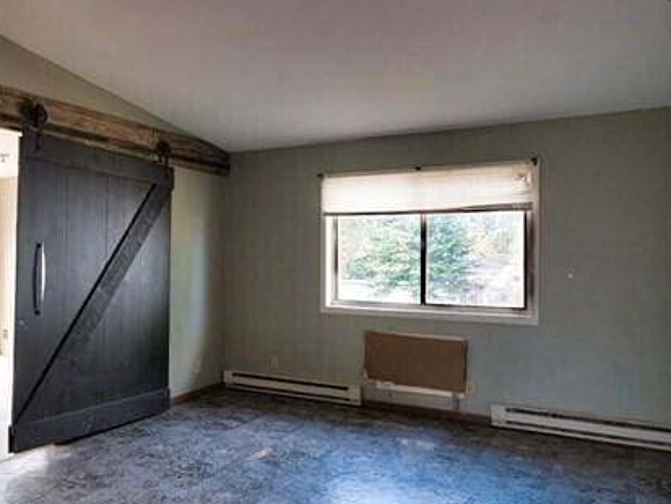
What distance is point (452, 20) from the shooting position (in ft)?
9.91

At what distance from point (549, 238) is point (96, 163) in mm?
3507

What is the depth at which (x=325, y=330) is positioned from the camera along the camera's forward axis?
5149mm

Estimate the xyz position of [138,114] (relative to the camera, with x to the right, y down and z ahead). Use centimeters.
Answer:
(-165, -115, 450)

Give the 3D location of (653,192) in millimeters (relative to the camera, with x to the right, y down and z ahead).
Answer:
(2229, -416, 3994)

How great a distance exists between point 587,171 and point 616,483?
215 centimetres

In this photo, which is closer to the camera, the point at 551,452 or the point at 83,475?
the point at 83,475

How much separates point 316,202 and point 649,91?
2746mm

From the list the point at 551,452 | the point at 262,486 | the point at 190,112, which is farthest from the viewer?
the point at 190,112

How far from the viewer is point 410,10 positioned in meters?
2.94

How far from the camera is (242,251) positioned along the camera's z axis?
5.55 metres

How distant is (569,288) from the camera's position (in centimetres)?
422

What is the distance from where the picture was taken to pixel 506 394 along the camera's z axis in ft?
14.4

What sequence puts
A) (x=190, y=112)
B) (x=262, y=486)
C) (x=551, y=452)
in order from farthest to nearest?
1. (x=190, y=112)
2. (x=551, y=452)
3. (x=262, y=486)

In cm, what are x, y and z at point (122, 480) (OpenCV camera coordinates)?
(-129, 138, 324)

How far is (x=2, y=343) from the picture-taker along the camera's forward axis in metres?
6.85

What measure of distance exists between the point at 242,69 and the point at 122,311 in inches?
83.5

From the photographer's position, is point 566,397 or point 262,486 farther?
point 566,397

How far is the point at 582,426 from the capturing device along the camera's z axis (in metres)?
4.12

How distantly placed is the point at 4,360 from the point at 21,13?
492 centimetres

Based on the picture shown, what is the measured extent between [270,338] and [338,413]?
108 centimetres

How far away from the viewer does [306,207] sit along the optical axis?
5251mm

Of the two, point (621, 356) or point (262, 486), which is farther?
point (621, 356)
